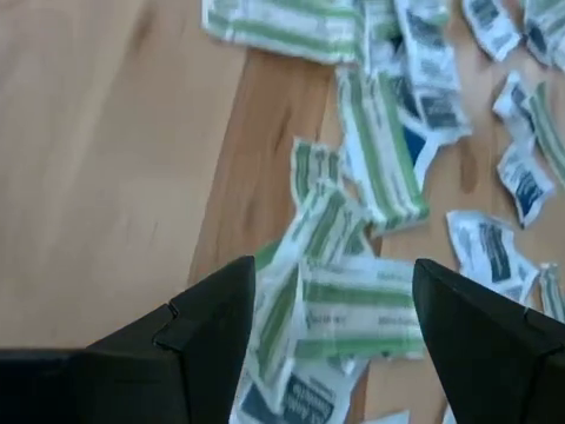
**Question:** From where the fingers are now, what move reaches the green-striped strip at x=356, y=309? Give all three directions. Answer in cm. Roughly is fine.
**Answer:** Right 1 centimeter; down 4 centimeters; forward 4 centimeters

